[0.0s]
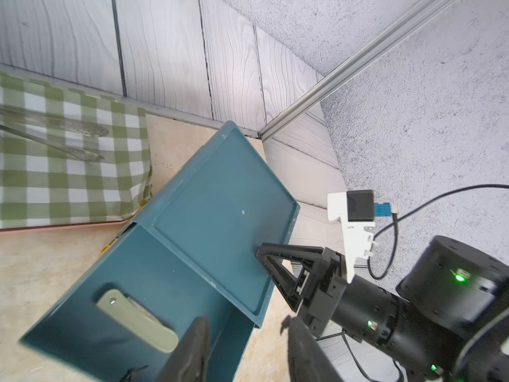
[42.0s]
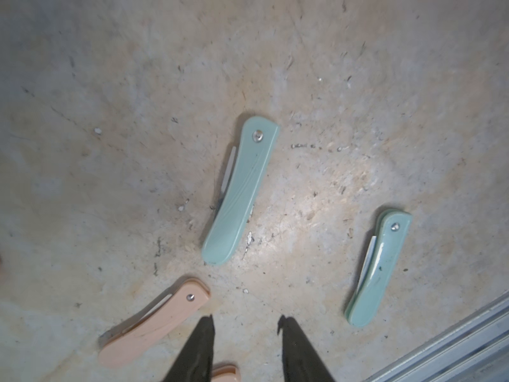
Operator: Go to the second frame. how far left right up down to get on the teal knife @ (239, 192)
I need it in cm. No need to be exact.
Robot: Left: 0 centimeters / up: 3 centimeters
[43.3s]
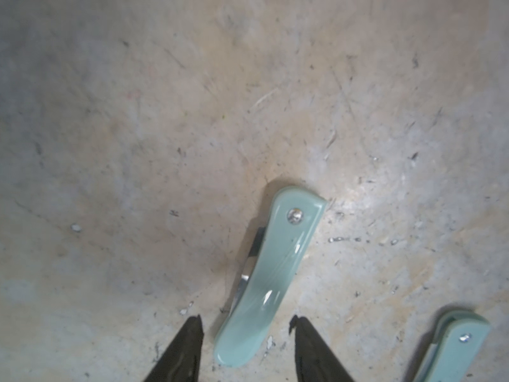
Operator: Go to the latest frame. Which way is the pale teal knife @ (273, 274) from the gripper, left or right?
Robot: Right
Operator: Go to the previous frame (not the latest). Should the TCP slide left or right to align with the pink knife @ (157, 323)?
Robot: Left
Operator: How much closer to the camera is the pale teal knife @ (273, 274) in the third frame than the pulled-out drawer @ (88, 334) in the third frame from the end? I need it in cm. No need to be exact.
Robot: 11 centimeters
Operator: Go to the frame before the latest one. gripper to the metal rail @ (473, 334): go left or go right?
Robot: Right
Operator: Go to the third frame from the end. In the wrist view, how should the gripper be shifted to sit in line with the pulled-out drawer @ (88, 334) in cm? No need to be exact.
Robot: Left: 15 centimeters / down: 11 centimeters
